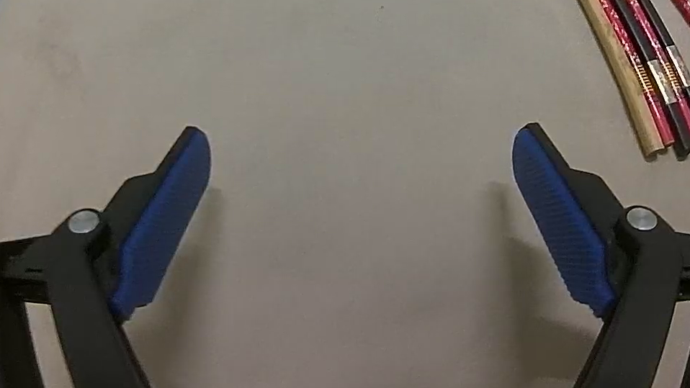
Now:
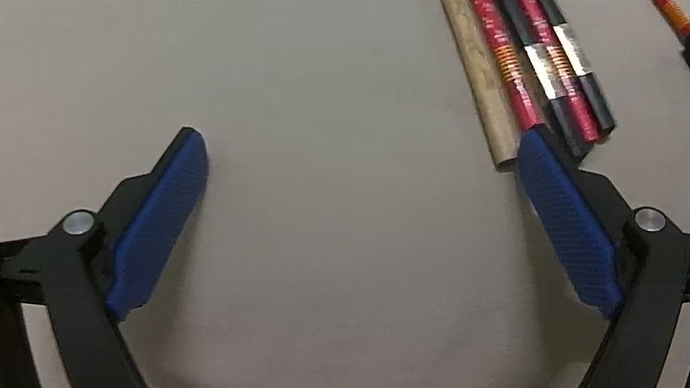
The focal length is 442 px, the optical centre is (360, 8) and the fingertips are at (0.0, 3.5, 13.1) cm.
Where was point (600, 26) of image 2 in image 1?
[688, 55]
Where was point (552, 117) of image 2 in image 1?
[669, 119]
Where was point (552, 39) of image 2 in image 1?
[665, 57]
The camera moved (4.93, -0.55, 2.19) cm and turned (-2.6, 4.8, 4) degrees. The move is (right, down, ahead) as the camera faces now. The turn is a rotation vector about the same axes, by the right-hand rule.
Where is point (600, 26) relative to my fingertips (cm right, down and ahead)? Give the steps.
Same point in image 1: (688, 55)
Lens distortion: too large to triangulate
Depth ~ 14.6 cm
Right of the camera ~ 8.9 cm
Down from the camera ~ 0.7 cm
From the fingertips = (right, down, depth) - fingertips = (8.9, 0.7, 14.6) - (0.0, 3.5, 13.1) = (8.9, -2.8, 1.5) cm
Would closing now pinch that exact spot? no
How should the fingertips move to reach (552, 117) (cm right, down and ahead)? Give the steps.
Same point in image 1: (669, 119)
Lens distortion: too large to triangulate
Depth ~ 12.3 cm
Right of the camera ~ 5.8 cm
Down from the camera ~ 3.3 cm
From the fingertips = (right, down, depth) - fingertips = (5.8, 3.3, 12.3) - (0.0, 3.5, 13.1) = (5.8, -0.2, -0.8) cm
Would closing now pinch that exact spot? no
